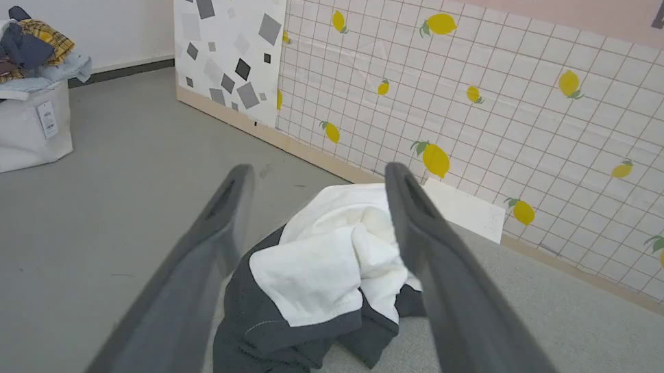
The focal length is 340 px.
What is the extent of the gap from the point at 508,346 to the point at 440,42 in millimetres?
903

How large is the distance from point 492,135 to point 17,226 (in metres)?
1.242

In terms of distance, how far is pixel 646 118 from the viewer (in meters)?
0.723

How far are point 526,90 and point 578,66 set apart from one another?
0.108 meters

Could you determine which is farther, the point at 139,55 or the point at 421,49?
the point at 139,55

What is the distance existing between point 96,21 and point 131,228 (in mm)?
1070

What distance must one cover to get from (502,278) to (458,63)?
1.974ft

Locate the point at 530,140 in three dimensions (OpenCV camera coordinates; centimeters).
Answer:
(48.8, -11.5, 85.0)

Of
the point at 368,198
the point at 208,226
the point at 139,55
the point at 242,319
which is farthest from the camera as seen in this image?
the point at 139,55

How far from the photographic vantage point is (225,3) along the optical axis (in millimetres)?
1063

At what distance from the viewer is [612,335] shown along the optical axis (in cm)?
38.7

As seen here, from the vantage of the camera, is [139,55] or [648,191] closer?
[648,191]

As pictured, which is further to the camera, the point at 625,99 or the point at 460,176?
the point at 460,176

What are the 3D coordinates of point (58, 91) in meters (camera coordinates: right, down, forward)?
(-0.833, -0.287, 0.917)

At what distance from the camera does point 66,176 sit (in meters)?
0.959

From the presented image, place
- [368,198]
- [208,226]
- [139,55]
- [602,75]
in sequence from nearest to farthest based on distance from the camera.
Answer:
1. [208,226]
2. [368,198]
3. [602,75]
4. [139,55]

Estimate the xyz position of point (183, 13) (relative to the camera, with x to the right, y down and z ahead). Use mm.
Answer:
(-560, -654, 1156)

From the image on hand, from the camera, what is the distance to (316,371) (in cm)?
30.3

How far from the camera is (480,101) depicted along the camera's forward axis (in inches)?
33.87

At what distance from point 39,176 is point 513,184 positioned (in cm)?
137.2

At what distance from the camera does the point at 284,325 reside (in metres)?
0.280

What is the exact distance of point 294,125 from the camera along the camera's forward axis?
46.33 inches

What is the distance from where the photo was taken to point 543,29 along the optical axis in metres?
0.731
